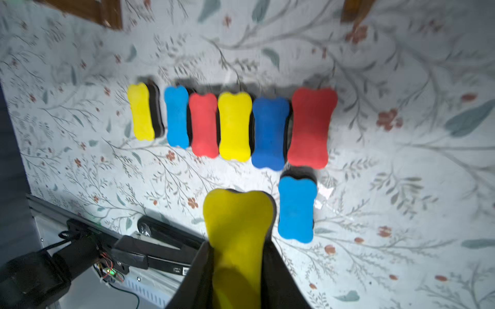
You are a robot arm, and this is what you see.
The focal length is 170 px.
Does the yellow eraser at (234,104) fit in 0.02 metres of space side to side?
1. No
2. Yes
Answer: 1. No
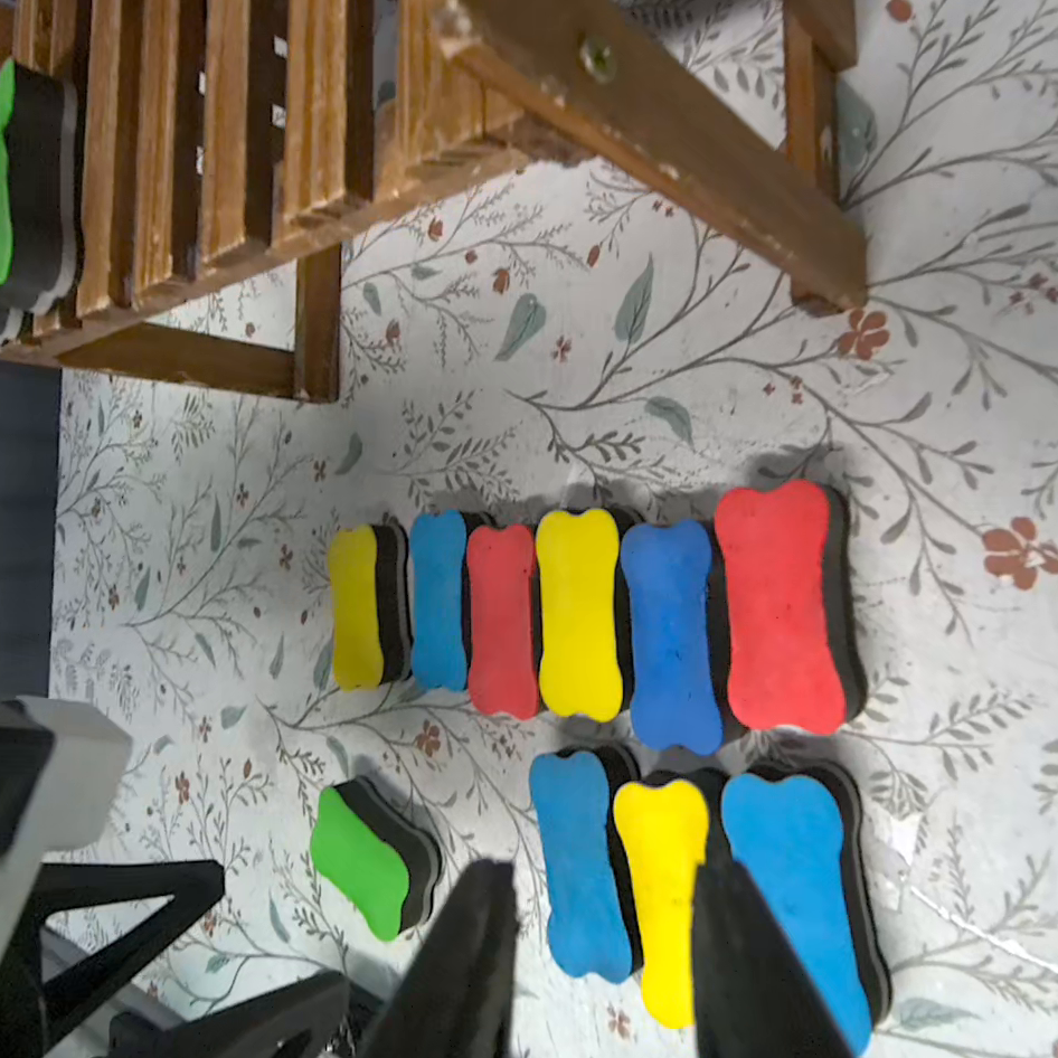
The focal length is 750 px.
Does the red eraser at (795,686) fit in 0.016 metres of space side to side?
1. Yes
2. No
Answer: 2. No
